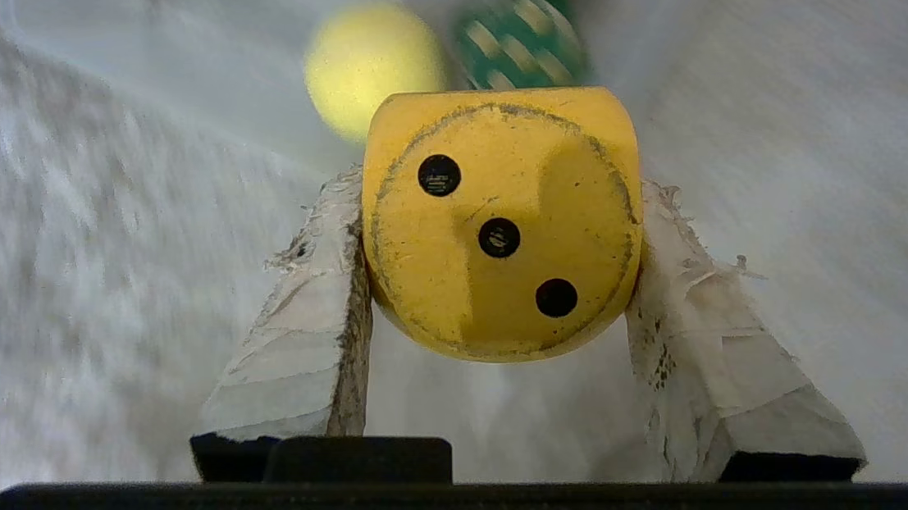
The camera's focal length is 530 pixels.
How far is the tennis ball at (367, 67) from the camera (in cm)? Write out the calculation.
Real span: about 6.0 cm
Opposite edges: (312, 102), (429, 28)
Span in the image = sqrt((429 - 312)^2 + (102 - 28)^2) = 138 px
Distance = focal length * real span / span in the image = 530 * 6.0 / 138 = 23.0 cm
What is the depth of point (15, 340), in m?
0.427
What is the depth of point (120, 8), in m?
0.296
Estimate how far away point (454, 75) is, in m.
0.247
